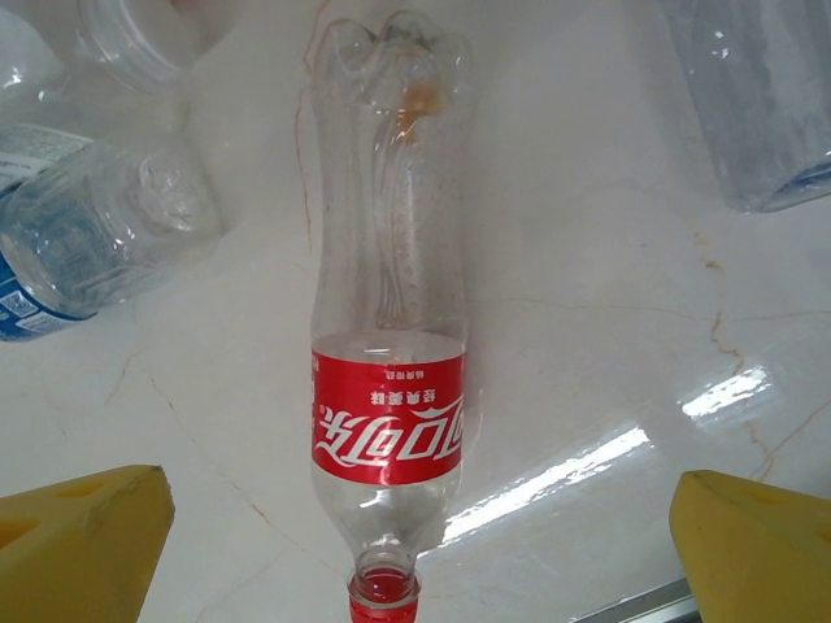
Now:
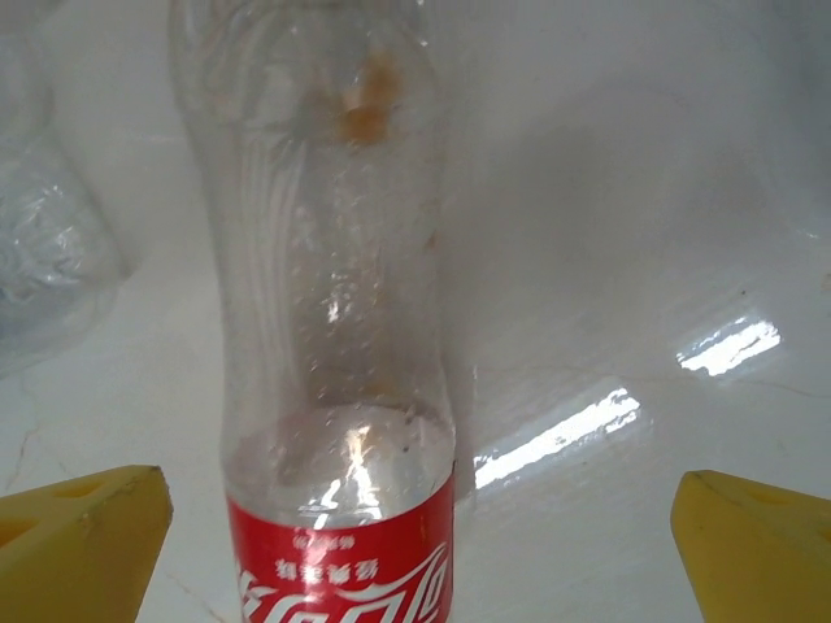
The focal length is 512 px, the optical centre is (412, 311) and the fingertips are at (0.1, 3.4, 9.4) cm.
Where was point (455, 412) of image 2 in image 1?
[469, 329]
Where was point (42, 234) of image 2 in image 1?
[176, 197]
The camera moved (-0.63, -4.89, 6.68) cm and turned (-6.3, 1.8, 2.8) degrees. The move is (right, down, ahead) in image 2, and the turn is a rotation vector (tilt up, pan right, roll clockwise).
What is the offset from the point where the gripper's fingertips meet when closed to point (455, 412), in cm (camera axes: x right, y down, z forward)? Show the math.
Match in image 1: (469, 329)
Lens distortion: small
Corrected for the turn = (469, 329) rotated by (6.3, -1.8, -2.8) degrees = (452, 270)
Parallax in y = 270 - 412 = -142 px
Pixels from centre = 270 - 311 = -41 px
Depth = (focal length · move down - pixels from centre · move ahead) / parallax = (512 · (-4.89) - (-41) · 6.68) / (-142) = (-2503.68 - (-273.88)) / (-142) = -2229.8 / (-142) = 15.7 cm
Right of the camera = (x - centre x) · depth / focal length = (455 - 412) · 15.7 / 512 = 1.3 cm
Down from the camera = (y - centre y) · depth / focal length = (412 - 311) · 15.7 / 512 = 3.1 cm
Offset = (right, down, depth) - fingertips = (1.3, 3.1, 15.7) - (0.1, 3.4, 9.4) = (1.2, -0.3, 6.3) cm
Between the fingers? no
